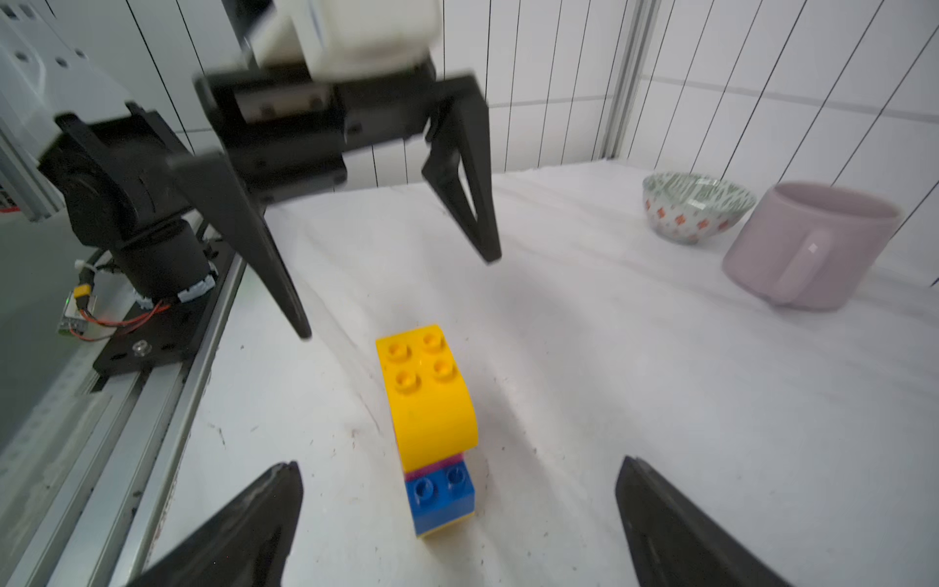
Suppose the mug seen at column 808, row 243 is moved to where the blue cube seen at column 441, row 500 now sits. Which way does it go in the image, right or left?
Left.
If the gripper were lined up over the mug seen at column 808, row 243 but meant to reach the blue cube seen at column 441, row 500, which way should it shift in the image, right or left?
Left.
